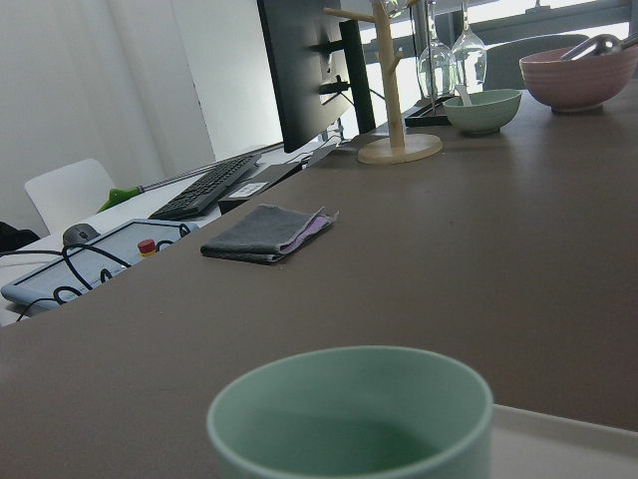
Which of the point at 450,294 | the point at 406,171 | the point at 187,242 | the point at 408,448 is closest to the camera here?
the point at 408,448

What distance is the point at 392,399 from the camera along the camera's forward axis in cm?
17.4

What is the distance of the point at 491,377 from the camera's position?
290 millimetres

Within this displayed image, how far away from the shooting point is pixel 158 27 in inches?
84.29

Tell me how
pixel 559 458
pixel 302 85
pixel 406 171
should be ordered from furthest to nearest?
pixel 302 85
pixel 406 171
pixel 559 458

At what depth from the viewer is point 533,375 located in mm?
285

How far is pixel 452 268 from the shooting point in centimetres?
42.1

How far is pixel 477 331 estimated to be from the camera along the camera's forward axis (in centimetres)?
33.3

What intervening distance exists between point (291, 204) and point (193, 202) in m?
0.456

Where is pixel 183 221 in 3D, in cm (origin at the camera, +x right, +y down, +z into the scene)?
(-30.2, -4.7, 103.2)

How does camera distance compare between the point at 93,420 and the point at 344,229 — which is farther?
the point at 344,229

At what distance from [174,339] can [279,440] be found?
259 millimetres

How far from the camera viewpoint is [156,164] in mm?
2530

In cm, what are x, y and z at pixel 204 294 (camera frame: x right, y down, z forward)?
(-11.7, 5.3, 47.1)

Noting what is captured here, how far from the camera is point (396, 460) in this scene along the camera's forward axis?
0.568 ft

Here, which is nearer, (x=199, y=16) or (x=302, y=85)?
(x=302, y=85)

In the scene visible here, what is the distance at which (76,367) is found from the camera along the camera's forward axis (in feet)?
1.292

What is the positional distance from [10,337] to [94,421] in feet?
0.690

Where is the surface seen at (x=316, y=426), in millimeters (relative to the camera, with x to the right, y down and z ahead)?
(-1, 69, 174)

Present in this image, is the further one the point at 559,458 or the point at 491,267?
the point at 491,267

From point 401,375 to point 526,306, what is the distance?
0.705 feet

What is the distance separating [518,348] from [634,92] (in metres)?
0.830

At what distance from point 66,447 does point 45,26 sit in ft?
8.341
